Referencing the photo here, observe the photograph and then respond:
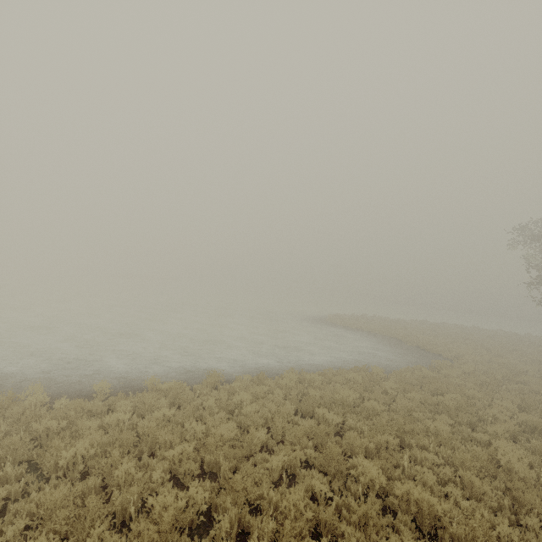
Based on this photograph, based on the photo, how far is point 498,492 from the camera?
607 cm

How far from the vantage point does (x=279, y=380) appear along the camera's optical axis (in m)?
10.3

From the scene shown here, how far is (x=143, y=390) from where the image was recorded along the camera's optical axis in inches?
376

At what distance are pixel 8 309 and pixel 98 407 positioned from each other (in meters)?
20.6

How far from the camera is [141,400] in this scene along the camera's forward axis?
795 centimetres

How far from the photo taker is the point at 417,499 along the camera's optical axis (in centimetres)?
537

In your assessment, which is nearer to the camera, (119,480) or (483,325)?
(119,480)

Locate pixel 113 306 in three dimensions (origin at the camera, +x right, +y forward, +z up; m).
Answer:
(-15.06, 25.98, -3.45)

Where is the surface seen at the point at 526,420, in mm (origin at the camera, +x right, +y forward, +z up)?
(9098, 9656, -5326)

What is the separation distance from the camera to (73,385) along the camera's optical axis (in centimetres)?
944

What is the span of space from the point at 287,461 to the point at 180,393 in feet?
13.7

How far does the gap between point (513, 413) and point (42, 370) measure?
1787 centimetres

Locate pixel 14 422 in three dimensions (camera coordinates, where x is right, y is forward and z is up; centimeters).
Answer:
(-612, 648, -361)

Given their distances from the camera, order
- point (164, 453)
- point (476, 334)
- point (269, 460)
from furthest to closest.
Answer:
1. point (476, 334)
2. point (269, 460)
3. point (164, 453)

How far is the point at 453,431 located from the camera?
8539 millimetres

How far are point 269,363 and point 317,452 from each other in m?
7.06

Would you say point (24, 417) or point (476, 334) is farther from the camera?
point (476, 334)

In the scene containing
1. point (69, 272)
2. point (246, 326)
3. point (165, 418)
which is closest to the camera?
point (165, 418)

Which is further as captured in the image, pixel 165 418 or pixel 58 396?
pixel 58 396

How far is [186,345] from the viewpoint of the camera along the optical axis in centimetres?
1592

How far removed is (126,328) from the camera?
18641mm
